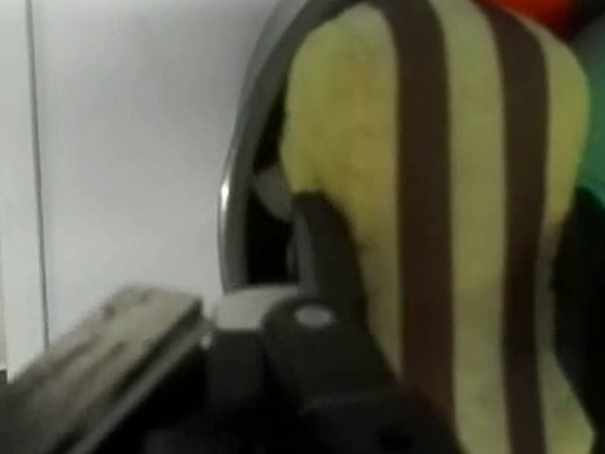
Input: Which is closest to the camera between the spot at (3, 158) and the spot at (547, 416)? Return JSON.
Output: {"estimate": "spot at (547, 416)"}
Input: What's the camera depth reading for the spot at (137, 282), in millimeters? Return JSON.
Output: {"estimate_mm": 246}
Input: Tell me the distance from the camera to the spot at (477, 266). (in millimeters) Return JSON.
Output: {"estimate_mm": 158}
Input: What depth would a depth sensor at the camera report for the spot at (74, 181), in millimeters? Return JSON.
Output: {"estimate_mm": 237}
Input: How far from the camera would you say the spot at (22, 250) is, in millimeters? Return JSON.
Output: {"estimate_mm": 240}
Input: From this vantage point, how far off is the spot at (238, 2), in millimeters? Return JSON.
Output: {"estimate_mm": 226}
